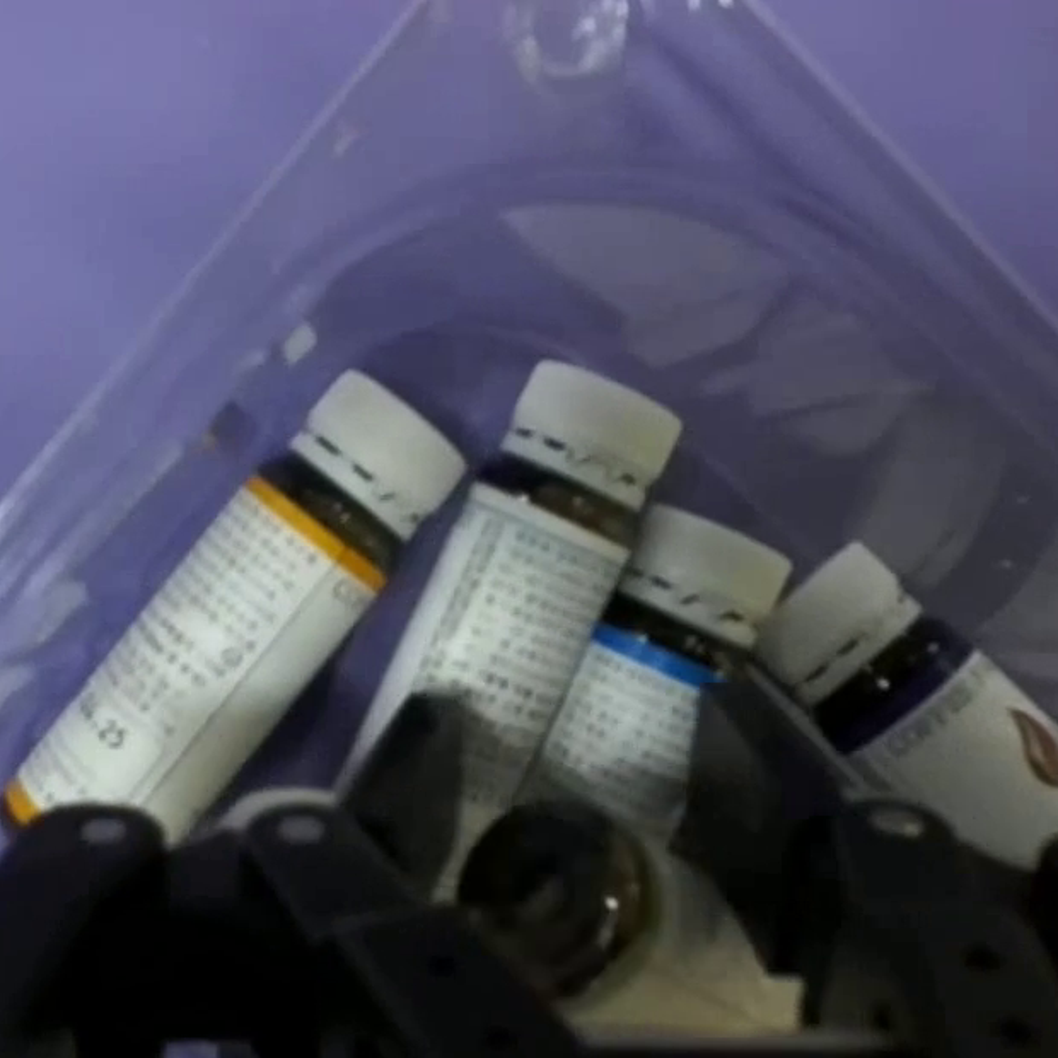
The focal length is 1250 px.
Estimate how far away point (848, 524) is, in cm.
19.7
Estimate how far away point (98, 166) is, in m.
0.173
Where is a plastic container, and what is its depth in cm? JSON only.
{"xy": [584, 190], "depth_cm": 18.2}
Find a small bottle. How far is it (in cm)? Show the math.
Location: (705, 574)
Edge pixels: (599, 808), (724, 527)
Span in pixels = √((724 − 599)² + (808 − 527)²) = 308 px
True span ≈ 4.2 cm
Depth = focal length × true span ÷ span in pixels = 1250 × 4.2 ÷ 308 = 17.0 cm
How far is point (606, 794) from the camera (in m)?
0.171
